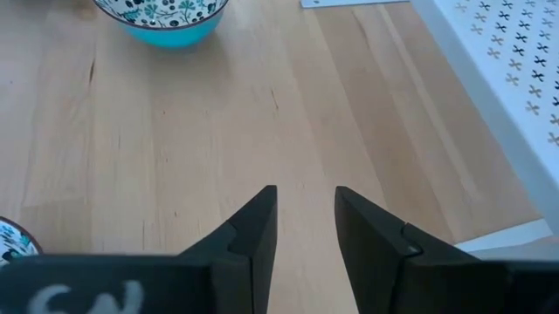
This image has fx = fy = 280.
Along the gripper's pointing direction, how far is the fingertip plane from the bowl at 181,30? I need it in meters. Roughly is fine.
0.17 m.

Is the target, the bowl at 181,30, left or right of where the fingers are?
Left.

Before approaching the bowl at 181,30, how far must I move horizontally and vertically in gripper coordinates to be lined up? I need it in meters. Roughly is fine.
0.09 m left and 0.07 m up.

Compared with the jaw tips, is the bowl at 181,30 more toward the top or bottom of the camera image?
Top.

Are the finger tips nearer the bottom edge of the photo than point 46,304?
No.

